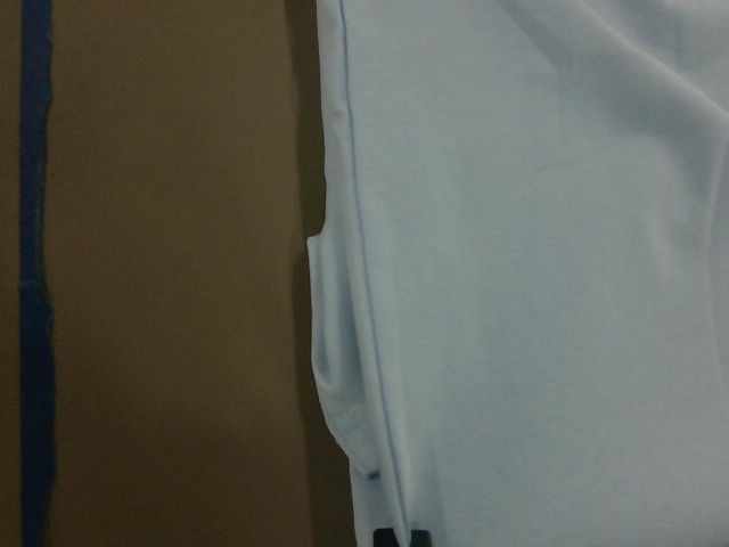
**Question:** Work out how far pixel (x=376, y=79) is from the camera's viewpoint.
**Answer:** 7.8 inches

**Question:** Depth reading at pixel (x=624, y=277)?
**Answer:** 8.1 inches

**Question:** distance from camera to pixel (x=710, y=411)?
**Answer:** 8.0 inches

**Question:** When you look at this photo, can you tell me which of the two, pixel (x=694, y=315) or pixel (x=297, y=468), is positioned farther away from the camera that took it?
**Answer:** pixel (x=694, y=315)

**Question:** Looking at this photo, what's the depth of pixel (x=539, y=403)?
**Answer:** 7.6 inches

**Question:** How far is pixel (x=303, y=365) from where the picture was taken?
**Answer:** 7.2 inches

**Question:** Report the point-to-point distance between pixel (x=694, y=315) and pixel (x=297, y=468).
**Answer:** 6.4 inches

